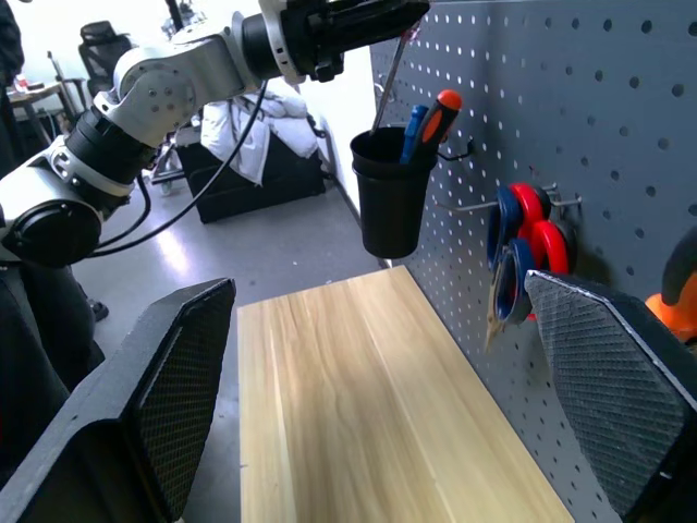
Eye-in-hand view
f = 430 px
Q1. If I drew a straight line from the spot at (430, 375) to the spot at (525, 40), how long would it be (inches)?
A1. 14

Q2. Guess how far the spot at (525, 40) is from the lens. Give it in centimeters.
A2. 29

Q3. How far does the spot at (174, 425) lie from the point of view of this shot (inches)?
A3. 3

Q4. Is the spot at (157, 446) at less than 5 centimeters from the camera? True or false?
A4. false

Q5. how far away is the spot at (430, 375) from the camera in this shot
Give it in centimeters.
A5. 52

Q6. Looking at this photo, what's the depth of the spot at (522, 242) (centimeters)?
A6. 27

